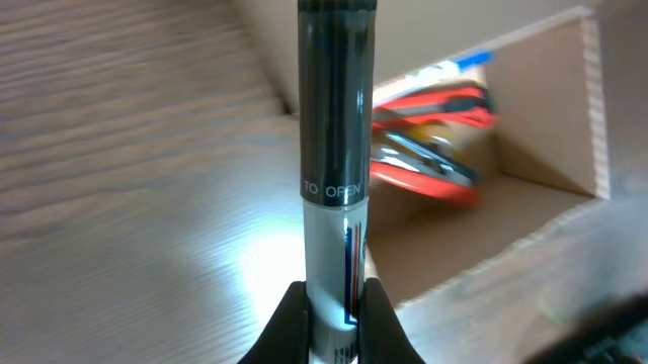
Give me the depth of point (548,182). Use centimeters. about 27.8 centimeters
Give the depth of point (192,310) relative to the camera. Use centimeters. about 27.7 centimeters
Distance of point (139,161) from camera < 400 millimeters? yes
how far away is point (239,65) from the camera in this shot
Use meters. about 0.244 meters
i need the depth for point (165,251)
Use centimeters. about 26.0 centimeters
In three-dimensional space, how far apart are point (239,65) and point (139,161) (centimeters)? about 10.2 centimeters
